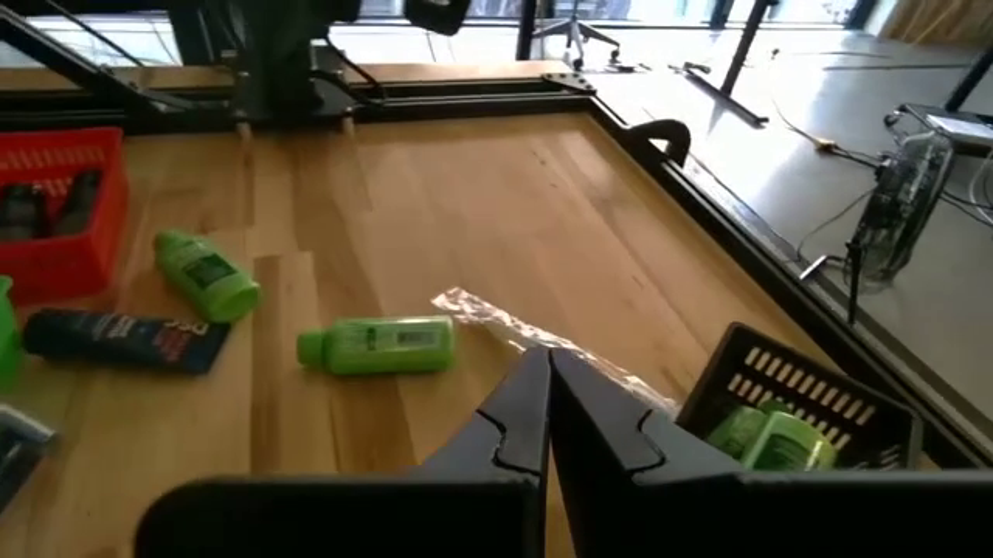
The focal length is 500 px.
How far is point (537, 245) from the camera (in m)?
0.447
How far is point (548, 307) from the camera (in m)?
0.390
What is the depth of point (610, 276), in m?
0.425
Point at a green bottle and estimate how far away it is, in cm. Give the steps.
Position in the image: (219, 287)
Opposite edges: (183, 293), (220, 255)
Size in the image = √((220 - 183)² + (293 - 255)²) = 53 px
True size ≈ 3.4 cm
Distance from the camera = focal length × true size / size in the image = 500 × 3.4 / 53 = 32.1 cm
